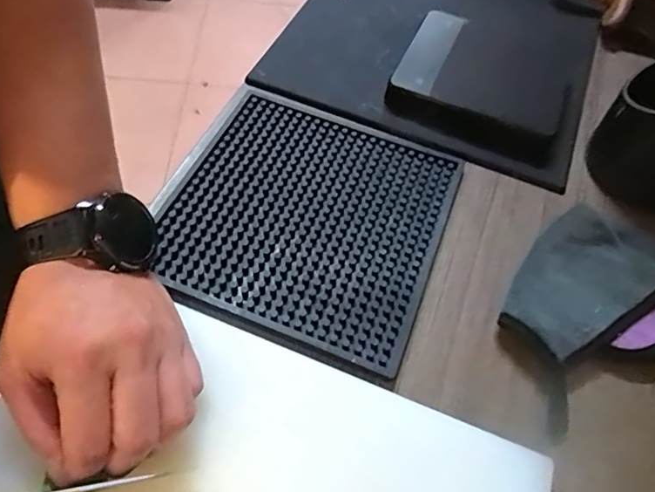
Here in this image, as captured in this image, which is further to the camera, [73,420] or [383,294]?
[383,294]

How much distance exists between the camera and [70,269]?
0.855 feet

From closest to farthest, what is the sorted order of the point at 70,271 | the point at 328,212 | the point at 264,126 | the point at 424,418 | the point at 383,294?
1. the point at 70,271
2. the point at 424,418
3. the point at 383,294
4. the point at 328,212
5. the point at 264,126

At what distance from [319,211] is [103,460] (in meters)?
0.219

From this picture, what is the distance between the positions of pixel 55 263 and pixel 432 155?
28.9cm

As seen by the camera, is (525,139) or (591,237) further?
(525,139)

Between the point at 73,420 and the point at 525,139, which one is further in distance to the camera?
the point at 525,139

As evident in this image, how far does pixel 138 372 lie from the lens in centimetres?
23.8

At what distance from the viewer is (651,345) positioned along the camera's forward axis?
0.332 m

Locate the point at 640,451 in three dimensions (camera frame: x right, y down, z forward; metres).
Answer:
(0.194, 0.127, 0.310)

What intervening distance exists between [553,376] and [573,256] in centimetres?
9.4

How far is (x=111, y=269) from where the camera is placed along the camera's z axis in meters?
0.270

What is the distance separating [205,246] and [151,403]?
0.141 metres

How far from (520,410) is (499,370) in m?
0.027

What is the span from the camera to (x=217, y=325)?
312 mm

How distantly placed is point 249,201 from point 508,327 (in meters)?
0.207

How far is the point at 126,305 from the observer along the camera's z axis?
25.5 cm

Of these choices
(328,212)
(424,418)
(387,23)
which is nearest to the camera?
(424,418)

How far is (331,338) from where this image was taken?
327mm

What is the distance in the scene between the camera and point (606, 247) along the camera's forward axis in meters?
0.368

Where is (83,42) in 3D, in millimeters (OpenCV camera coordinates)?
(-129, -108, 266)

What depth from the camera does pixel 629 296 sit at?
1.163 feet

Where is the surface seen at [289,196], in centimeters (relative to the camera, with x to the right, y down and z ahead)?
(-2.9, -3.8, 38.6)
